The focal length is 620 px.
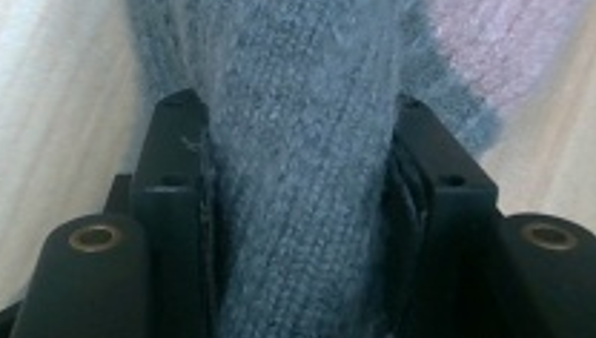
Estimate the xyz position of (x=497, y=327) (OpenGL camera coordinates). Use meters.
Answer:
(0.023, -0.018, -0.074)

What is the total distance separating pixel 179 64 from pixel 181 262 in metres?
0.04

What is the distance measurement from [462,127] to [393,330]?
0.165 feet

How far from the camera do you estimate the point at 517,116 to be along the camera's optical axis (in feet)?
0.50

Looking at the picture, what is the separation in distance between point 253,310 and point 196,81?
0.130 feet

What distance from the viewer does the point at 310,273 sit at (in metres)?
0.09

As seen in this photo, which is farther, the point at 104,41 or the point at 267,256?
the point at 104,41

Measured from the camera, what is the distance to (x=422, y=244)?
0.269 feet

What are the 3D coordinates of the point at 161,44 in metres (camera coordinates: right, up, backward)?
(-0.026, 0.024, -0.116)

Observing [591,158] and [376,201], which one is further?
[591,158]

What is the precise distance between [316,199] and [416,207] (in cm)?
1.3

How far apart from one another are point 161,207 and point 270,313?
21 mm

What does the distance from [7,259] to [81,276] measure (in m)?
0.07

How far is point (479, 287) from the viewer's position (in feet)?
0.26

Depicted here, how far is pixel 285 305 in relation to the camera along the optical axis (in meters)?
0.09

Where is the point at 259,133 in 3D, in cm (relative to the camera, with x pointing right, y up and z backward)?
(-0.6, 0.5, -8.8)

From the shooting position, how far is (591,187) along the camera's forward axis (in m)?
0.15

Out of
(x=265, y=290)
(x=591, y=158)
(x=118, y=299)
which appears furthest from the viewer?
(x=591, y=158)

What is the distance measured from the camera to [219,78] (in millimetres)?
92

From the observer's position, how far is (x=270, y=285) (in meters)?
0.09

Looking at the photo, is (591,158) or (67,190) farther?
(591,158)

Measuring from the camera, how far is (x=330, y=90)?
88 millimetres

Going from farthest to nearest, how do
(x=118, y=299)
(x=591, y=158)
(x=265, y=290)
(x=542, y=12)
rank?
(x=591, y=158)
(x=542, y=12)
(x=265, y=290)
(x=118, y=299)
